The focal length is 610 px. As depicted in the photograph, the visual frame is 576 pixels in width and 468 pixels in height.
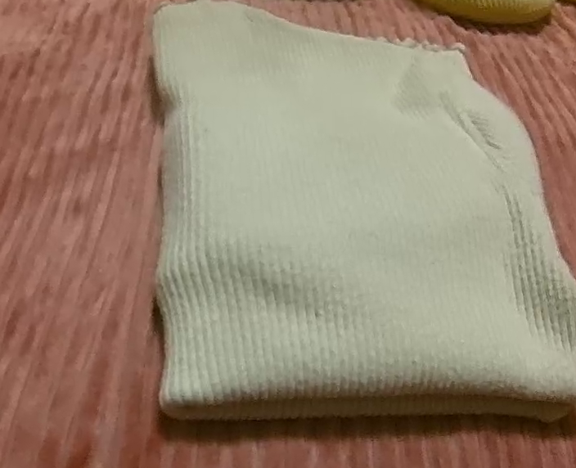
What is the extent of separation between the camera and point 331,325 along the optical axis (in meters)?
0.241

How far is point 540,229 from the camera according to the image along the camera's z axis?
286mm

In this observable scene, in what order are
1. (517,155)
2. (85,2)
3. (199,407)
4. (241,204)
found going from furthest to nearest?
(85,2), (517,155), (241,204), (199,407)

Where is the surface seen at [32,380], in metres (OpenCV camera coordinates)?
(-0.111, 0.062, 0.245)

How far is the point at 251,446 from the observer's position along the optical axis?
242 millimetres

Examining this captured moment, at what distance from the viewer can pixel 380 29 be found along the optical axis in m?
0.468

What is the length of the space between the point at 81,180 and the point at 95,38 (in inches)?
6.25

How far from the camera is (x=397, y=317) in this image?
0.804 ft

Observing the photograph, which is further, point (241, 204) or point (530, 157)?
point (530, 157)

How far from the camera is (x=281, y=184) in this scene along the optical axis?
0.278 meters

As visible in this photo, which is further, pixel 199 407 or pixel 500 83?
pixel 500 83

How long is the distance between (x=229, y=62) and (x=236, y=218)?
13.6cm

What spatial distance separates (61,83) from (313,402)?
0.289 meters

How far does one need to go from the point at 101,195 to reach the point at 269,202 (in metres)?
0.113

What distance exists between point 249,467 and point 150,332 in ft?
0.248

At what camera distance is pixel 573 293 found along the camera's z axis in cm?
26.3

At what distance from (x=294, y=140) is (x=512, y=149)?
0.411 ft

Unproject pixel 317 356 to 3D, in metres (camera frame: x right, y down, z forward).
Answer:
(0.012, 0.047, 0.236)

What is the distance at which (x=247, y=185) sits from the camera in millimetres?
274

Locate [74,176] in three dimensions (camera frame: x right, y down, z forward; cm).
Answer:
(-12.2, -3.6, 34.1)

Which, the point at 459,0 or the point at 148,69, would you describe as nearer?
the point at 148,69

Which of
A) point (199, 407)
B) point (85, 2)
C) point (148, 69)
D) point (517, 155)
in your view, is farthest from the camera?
point (85, 2)

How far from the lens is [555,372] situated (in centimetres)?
24.8
